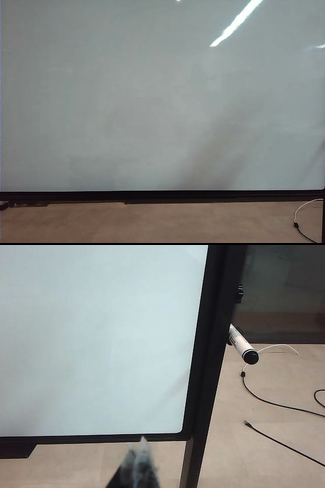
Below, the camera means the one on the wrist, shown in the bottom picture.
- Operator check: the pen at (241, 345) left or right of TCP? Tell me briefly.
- The pen at (241, 345) lies to the gripper's right.
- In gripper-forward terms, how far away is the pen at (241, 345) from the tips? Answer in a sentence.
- The forward offset of the pen at (241, 345) from the gripper's fingertips along the approach axis is 185 millimetres.
